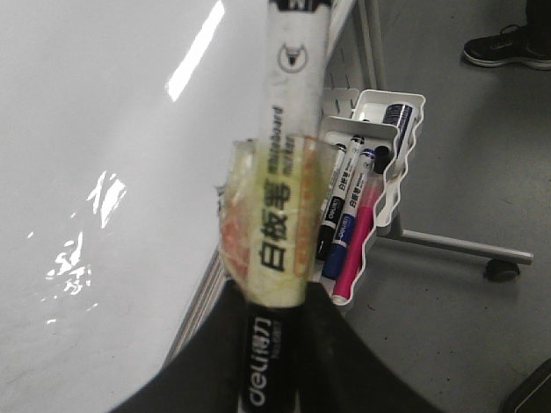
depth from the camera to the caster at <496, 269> The camera is 100 cm from the caster at <496, 269>.
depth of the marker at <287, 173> The camera is 9 cm from the marker at <287, 173>.
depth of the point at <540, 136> The camera is 118 cm from the point at <540, 136>.
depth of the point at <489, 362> The camera is 94 cm from the point at <489, 362>.
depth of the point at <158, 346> The camera is 22 cm from the point at <158, 346>.
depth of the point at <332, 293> The camera is 39 cm from the point at <332, 293>.
